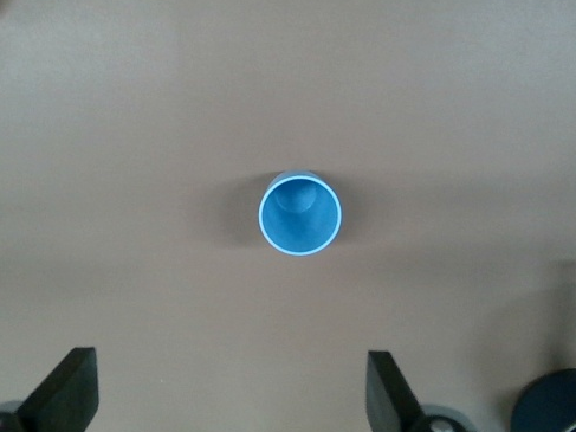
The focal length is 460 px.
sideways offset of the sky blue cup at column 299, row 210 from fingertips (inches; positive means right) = 2
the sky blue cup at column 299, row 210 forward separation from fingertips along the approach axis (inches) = 15
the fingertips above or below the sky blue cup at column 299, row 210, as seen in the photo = below
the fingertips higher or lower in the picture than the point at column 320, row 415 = higher
